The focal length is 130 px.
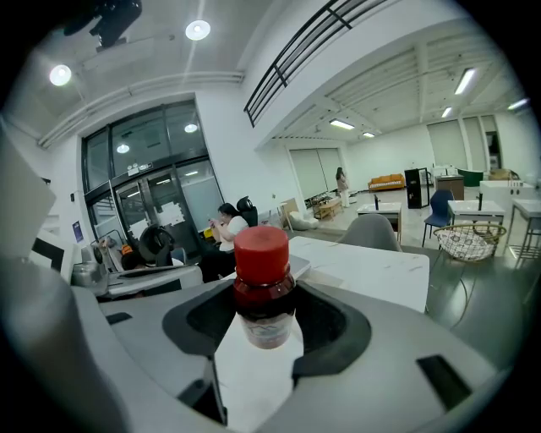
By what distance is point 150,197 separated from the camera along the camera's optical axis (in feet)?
7.38

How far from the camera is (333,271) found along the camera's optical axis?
403 mm

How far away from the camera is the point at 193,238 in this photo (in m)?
2.79

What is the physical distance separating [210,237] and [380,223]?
9.814 ft

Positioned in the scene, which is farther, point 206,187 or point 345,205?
point 345,205

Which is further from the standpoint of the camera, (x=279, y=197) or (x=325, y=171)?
(x=325, y=171)

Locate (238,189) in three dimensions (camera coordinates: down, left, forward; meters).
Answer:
(-0.712, 0.715, 2.987)

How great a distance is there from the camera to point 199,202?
2.85 meters

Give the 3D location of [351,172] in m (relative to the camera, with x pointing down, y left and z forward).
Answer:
(-2.198, -3.837, 5.128)

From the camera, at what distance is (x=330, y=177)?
4798mm

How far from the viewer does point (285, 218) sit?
3411 mm

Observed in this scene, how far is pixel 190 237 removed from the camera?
275.2cm

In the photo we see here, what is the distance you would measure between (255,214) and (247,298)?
1.33 m

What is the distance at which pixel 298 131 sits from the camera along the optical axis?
3.24 meters

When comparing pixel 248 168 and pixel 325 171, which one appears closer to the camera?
pixel 248 168

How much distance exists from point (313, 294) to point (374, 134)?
654.1 centimetres

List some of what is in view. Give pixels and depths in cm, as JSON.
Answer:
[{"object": "small bottle", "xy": [264, 286], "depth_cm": 6.3}]

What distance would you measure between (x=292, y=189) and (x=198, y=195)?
2.60 meters
